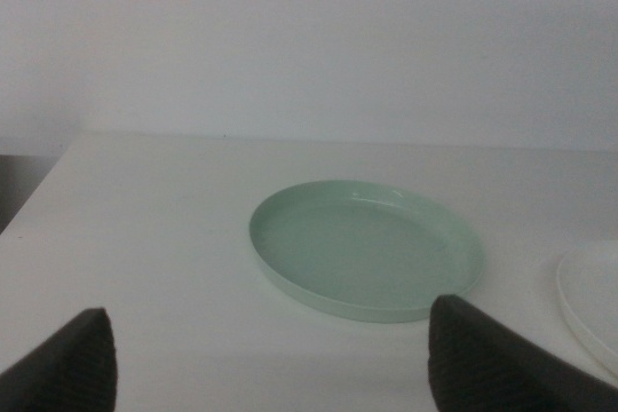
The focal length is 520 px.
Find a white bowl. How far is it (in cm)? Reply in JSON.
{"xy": [594, 303], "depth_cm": 37.7}
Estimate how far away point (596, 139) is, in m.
0.631
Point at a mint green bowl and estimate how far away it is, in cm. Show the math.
Location: (367, 246)
Edge pixels: (249, 228), (478, 274)
Size in pixels = √((478 − 249)² + (274 − 228)²) = 234 px
Real size ≈ 18.1 cm
Depth = focal length × real size / size in pixels = 520 × 18.1 / 234 = 40.2 cm
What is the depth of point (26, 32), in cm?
56.6
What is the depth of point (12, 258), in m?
0.401
